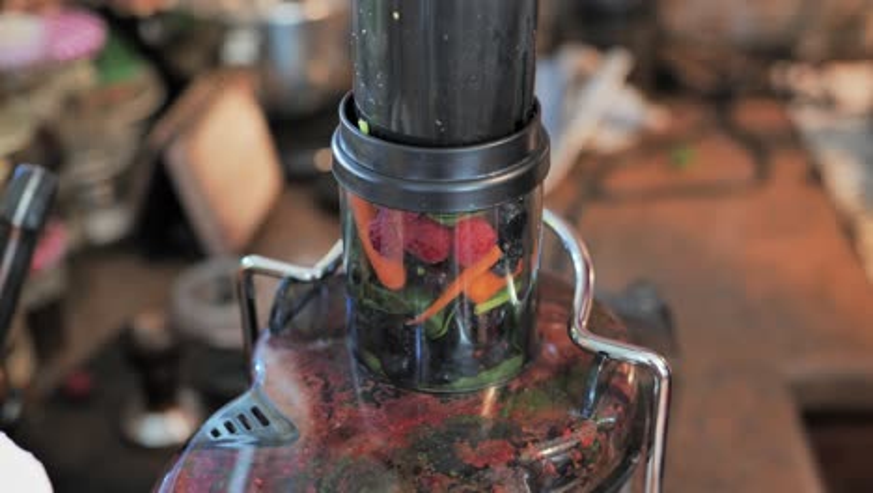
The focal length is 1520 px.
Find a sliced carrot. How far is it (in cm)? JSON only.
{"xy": [377, 260], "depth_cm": 63.7}
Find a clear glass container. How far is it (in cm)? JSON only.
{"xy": [443, 292], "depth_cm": 63.4}
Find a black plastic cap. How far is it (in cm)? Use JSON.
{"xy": [439, 169], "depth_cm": 60.0}
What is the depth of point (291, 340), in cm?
70.6
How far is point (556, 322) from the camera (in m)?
0.70
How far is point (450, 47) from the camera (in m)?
0.58
